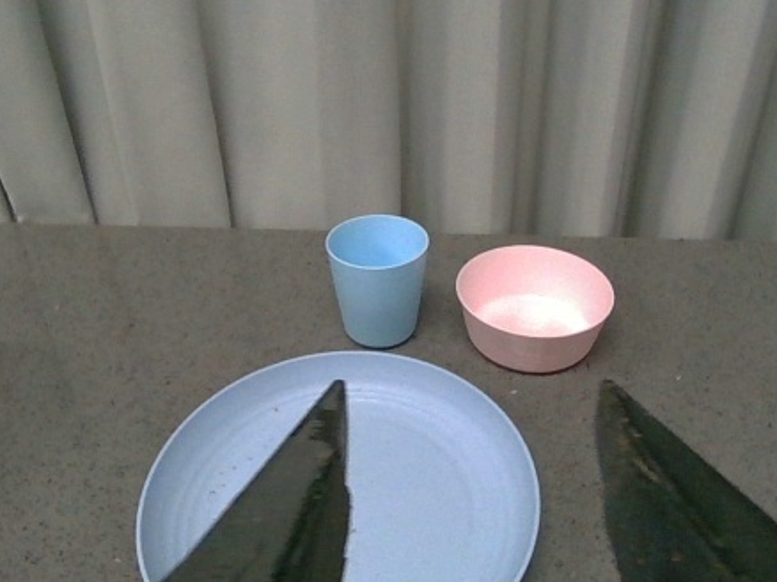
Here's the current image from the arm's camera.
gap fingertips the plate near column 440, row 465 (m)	0.352
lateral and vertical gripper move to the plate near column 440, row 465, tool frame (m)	right 0.017 and down 0.267
